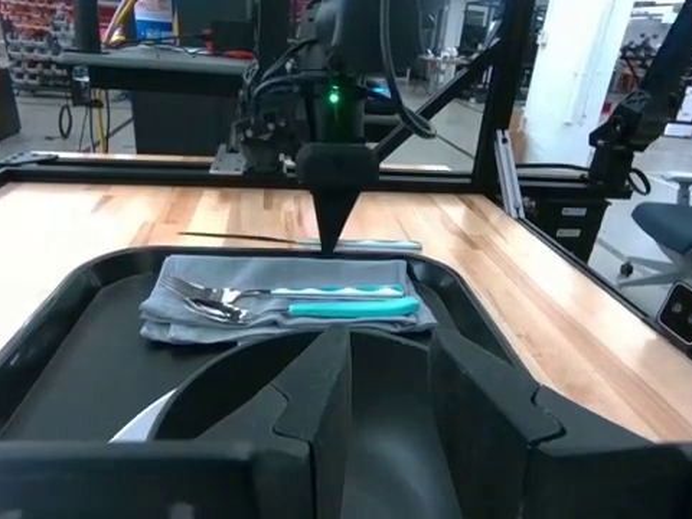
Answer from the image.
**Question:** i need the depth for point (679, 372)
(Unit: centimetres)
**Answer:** Approximately 38 cm.

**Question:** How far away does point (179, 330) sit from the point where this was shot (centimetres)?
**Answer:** About 37 cm.

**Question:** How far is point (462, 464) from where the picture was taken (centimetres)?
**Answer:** Looks like 8 cm.

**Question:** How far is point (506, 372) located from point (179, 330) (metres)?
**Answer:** Just about 0.33 m.

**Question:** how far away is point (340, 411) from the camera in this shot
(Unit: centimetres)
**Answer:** 8 cm from the camera.

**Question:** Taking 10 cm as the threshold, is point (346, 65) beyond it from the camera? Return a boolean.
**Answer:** True

